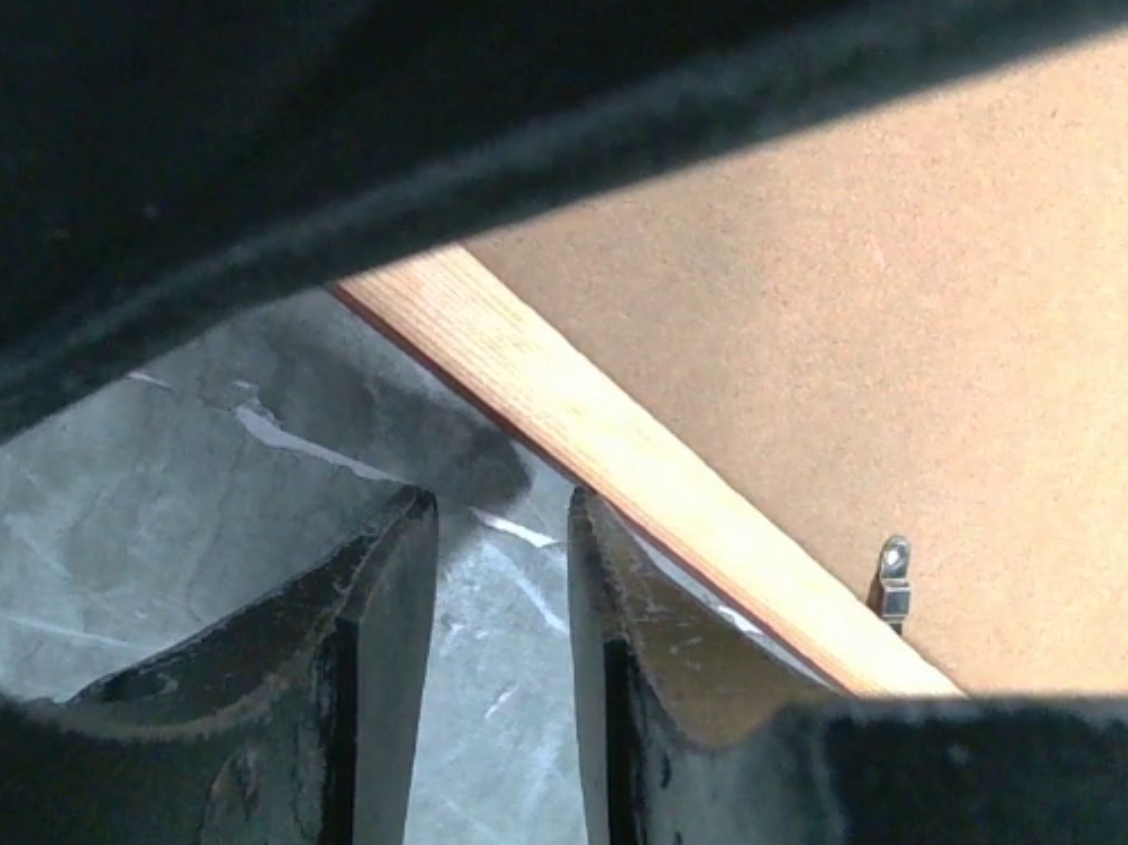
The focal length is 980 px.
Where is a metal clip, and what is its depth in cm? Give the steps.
Pixel: (889, 602)
Edge pixels: (889, 538), (889, 624)
Size in the image = 624 - 538 = 86 px
True size ≈ 1.8 cm
Distance = focal length × true size / size in the image = 980 × 1.8 / 86 = 20.5 cm
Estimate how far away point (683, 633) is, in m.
0.088
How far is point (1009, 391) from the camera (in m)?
0.198
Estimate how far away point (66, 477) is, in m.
0.128
